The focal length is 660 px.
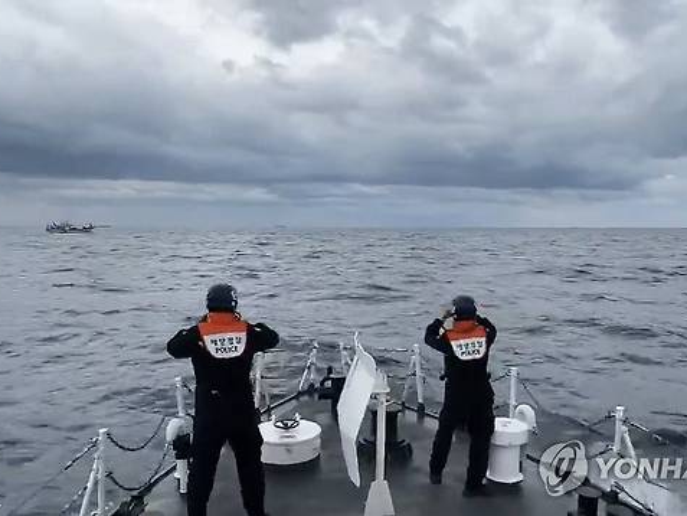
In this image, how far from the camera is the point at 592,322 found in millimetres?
40343

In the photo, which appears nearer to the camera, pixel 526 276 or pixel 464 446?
pixel 464 446

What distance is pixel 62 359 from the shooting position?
101 feet

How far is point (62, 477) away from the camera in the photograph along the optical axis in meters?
15.8

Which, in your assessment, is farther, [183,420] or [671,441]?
[671,441]

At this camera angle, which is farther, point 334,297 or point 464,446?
point 334,297

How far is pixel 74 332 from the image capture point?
38.7 metres

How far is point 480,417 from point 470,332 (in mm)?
1073

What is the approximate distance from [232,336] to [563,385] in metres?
20.5

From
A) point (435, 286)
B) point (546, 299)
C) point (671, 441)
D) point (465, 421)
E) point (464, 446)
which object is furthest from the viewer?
point (435, 286)

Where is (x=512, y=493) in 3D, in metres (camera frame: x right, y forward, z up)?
(2.09, 8.14, -2.92)

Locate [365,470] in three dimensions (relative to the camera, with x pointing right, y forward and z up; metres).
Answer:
(0.29, 8.87, -2.85)

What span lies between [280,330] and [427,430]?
25.6 m

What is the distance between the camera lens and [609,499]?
762 cm

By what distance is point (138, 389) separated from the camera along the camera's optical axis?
78.8 feet

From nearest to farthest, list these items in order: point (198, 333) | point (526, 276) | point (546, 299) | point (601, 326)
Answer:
point (198, 333)
point (601, 326)
point (546, 299)
point (526, 276)

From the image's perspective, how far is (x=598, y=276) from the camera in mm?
75469

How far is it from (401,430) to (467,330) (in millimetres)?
3758

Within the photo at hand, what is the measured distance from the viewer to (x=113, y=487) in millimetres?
14978

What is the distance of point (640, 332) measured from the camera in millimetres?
36777

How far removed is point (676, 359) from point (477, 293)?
26.3 m

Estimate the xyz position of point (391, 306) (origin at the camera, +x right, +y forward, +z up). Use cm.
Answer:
(335, 4640, -340)

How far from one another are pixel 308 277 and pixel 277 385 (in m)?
50.7
